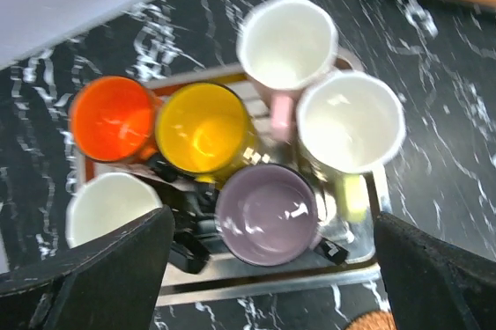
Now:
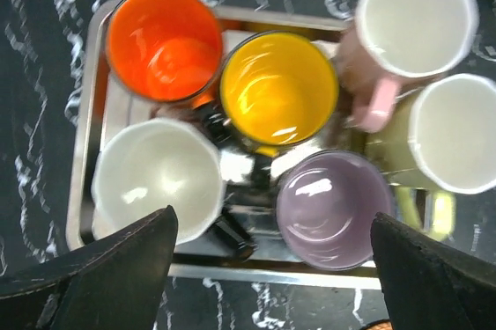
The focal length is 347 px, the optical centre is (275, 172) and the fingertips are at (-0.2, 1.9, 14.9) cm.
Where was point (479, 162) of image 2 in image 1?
[377, 141]
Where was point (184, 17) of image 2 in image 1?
[128, 94]
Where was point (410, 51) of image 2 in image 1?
[293, 70]
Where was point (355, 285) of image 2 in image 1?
[331, 283]
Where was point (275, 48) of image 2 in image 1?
[197, 98]
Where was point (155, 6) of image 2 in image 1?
[104, 93]
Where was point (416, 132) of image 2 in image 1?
[303, 132]
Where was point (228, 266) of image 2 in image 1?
[214, 287]
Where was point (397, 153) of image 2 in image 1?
[302, 152]
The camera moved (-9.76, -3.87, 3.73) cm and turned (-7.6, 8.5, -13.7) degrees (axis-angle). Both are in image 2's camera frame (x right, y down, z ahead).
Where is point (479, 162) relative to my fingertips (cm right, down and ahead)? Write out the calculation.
Same point in image 1: (377, 141)
Lens distortion: small
Corrected for the turn = (377, 141) rotated by (7.6, -8.5, 13.7) degrees = (334, 115)
Shift in x = 334 - 479 = -145 px
Pixels from centre = 334 - 275 = 59 px
Depth = (focal length × move right - pixels from centre × move ahead) / shift = (347 × (-9.76) - 59 × 3.73) / (-145) = (-3386.72 - 220.07) / (-145) = -3606.79 / (-145) = 24.9 cm
Right of the camera ≈ 14.8 cm
Down from the camera ≈ -0.8 cm
Offset = (right, down, depth) - fingertips = (14.8, -0.8, 24.9) - (-0.2, 1.9, 14.9) = (15.0, -2.7, 10.0) cm
Between the fingers? no
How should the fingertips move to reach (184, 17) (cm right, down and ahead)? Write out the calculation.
Same point in image 1: (128, 94)
Lens distortion: small
Corrected for the turn = (128, 94) rotated by (7.6, -8.5, 13.7) degrees = (86, -8)
Shift in x = 86 - 184 = -98 px
Pixels from centre = 86 - 275 = -189 px
Depth = (focal length × move right - pixels from centre × move ahead) / shift = (347 × (-9.76) - (-189) × 3.73) / (-98) = (-3386.72 - (-704.97)) / (-98) = -2681.75 / (-98) = 27.4 cm
Right of the camera ≈ -7.2 cm
Down from the camera ≈ -12.4 cm
Offset = (right, down, depth) - fingertips = (-7.2, -12.4, 27.4) - (-0.2, 1.9, 14.9) = (-7.0, -14.3, 12.5) cm
Between the fingers? no
